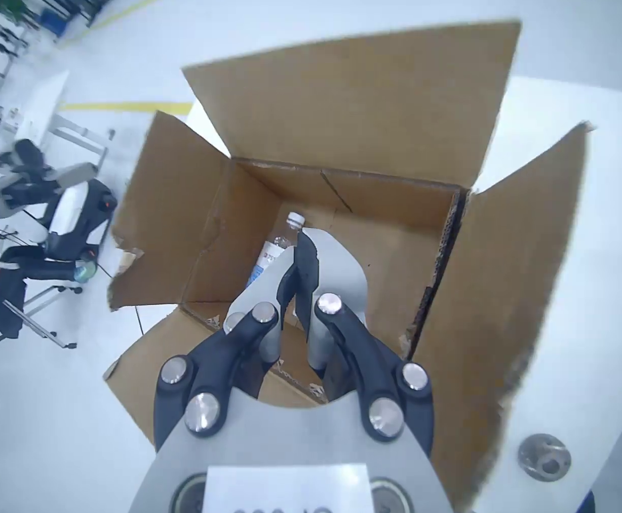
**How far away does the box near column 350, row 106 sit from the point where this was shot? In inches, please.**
8.0 inches.

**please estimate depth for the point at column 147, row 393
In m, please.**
0.250 metres.

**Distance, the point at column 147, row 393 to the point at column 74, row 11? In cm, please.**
588.2 centimetres.

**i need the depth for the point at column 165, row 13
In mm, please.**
2096 millimetres.

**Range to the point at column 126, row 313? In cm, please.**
159.2 centimetres.

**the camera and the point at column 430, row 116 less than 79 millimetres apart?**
Nope.

